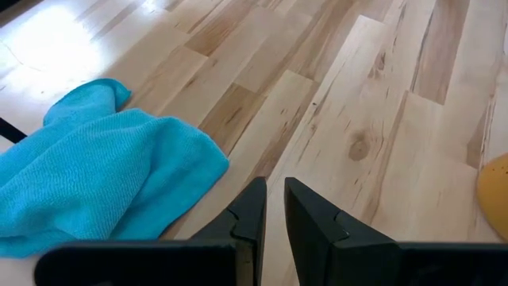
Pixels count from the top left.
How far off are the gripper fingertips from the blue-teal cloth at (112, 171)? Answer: 134 millimetres
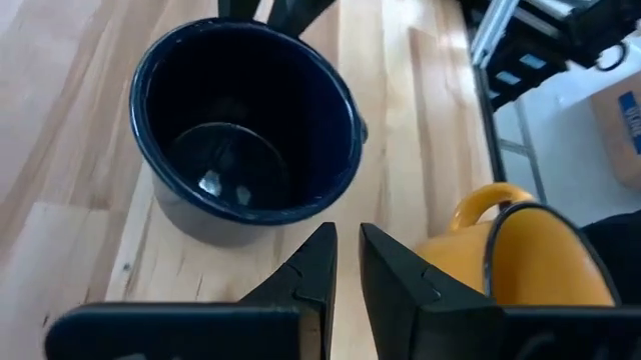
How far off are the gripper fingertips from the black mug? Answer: 126 millimetres
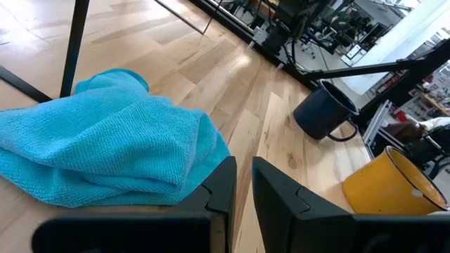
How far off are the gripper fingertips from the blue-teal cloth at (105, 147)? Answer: 107 millimetres
